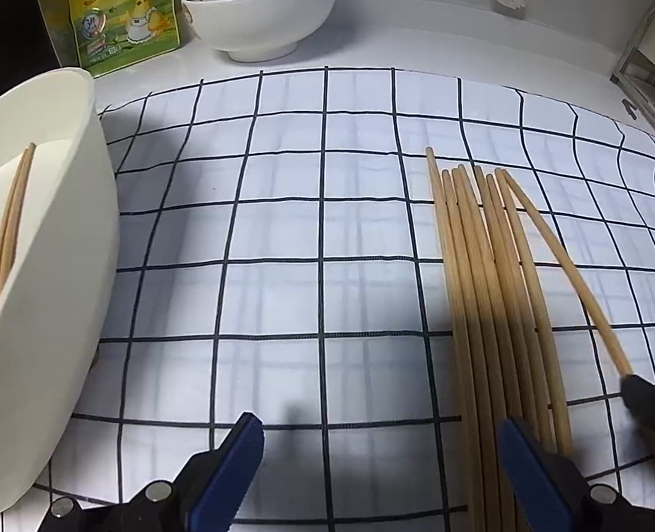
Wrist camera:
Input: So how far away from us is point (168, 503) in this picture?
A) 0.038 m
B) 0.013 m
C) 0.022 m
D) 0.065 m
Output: D)
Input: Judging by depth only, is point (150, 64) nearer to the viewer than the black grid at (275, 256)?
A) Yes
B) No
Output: B)
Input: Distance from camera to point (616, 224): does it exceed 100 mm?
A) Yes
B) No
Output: A)
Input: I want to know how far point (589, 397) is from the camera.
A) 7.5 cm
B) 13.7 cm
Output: B)
